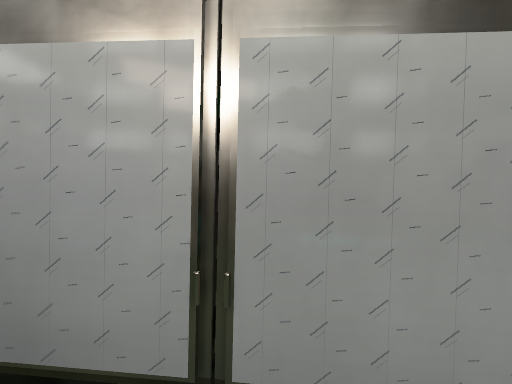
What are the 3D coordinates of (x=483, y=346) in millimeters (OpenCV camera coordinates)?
(443, 301, 424)

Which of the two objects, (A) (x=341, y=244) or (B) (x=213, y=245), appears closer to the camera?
(A) (x=341, y=244)

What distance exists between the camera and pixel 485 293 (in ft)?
1.39

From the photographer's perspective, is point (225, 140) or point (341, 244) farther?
point (225, 140)

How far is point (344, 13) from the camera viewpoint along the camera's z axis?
0.43 meters

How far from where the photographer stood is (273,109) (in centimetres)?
44.6

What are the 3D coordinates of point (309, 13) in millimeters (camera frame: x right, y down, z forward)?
(108, -360, 439)

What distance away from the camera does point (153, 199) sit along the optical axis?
467 millimetres

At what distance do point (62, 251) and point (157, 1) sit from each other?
580 mm

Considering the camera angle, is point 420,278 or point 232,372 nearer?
point 420,278

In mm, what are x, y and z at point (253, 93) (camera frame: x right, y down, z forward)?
(-5, -203, 449)

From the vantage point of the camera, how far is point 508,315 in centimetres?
42.0

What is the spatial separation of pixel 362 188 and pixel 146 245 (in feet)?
1.53

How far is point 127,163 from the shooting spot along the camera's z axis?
470 mm

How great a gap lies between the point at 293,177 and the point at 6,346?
2.471 feet

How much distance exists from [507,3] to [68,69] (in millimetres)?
894

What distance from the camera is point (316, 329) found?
44.7 cm

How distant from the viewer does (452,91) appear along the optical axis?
0.42 metres

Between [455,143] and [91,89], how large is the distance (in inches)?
29.84

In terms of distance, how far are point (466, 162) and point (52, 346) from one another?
957mm

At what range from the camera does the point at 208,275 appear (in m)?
0.48
